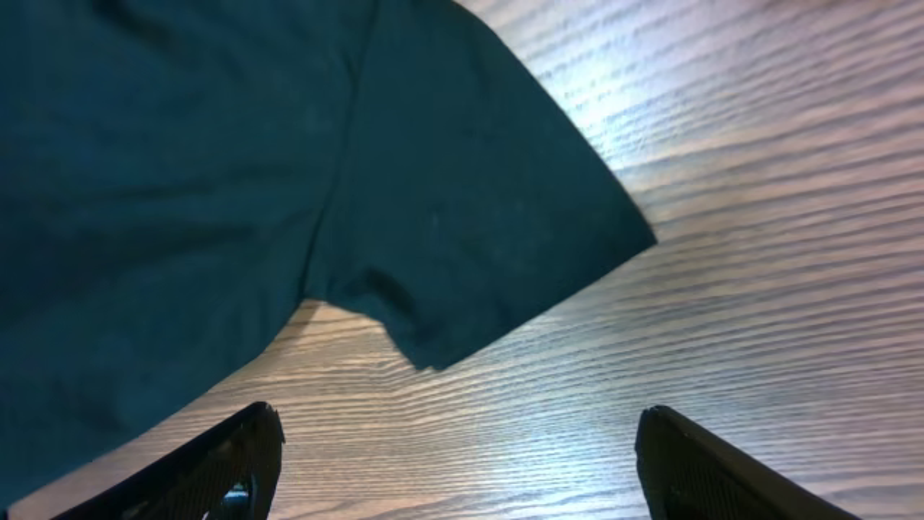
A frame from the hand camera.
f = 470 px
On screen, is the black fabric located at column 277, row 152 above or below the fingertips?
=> Above
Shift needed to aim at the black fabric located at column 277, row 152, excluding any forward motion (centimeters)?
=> 9.9cm to the left, 1.8cm up
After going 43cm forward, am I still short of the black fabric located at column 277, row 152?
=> No
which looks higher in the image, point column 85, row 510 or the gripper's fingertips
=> The gripper's fingertips
